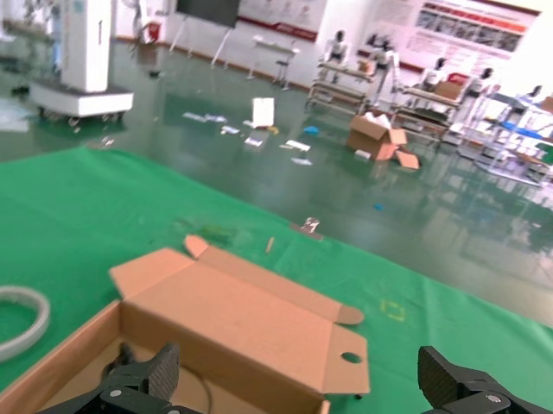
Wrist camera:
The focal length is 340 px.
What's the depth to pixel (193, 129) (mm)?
~3734mm.
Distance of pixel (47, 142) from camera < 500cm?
Yes.
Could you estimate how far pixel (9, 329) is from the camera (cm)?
~35.6cm.
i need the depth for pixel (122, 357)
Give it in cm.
~35.6cm.
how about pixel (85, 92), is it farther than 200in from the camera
No.
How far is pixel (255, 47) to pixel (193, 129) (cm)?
~453.7cm.
